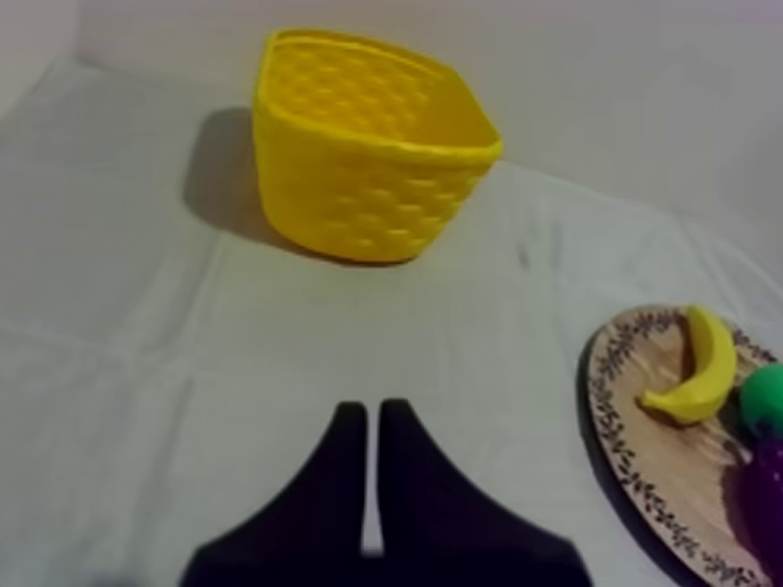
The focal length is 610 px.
- i wonder if the yellow basket near [372, 149] is wider than 3 inches
- yes
